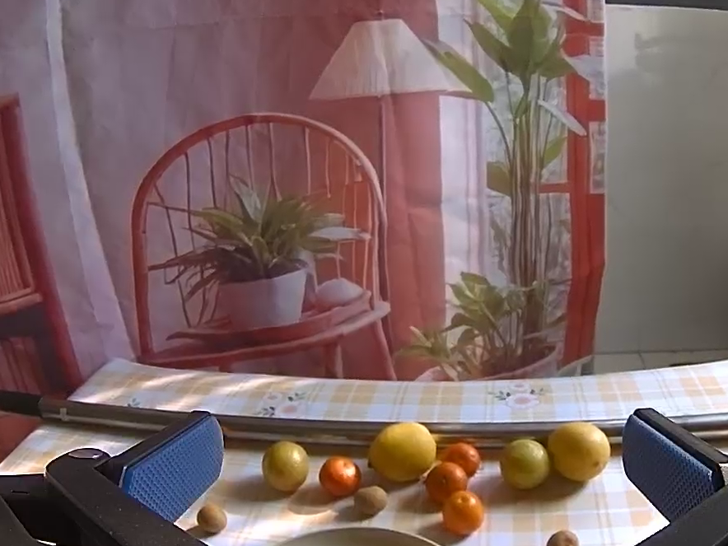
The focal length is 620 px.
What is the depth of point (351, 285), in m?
1.02
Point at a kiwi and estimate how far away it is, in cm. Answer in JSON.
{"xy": [561, 545], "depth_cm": 44.6}
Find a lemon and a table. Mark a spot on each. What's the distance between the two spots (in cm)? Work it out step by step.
Lemon: pixel (403, 450), depth: about 55.4 cm
Table: pixel (628, 515), depth: about 49.7 cm
Offset across the image: about 20.8 cm
Depth offset = 55.4 - 49.7 = 5.7 cm
Straight-line distance = sqrt(offset across the image^2 + depth offset^2) = sqrt(20.8^2 + 5.7^2) = 21.6 cm
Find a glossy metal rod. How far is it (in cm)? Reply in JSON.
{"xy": [320, 424], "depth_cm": 62.2}
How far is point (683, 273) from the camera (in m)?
1.61
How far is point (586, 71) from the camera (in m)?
1.13
